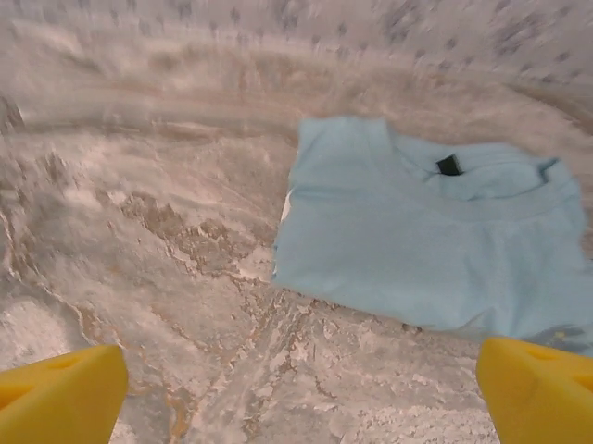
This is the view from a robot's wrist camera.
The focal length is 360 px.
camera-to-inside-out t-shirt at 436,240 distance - 26.6 cm
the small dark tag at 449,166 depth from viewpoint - 28.7 cm
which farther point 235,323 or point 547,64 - Point 547,64
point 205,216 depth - 30.6 cm
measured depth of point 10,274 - 28.3 cm
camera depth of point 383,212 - 27.6 cm
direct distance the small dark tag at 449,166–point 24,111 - 39.5 cm
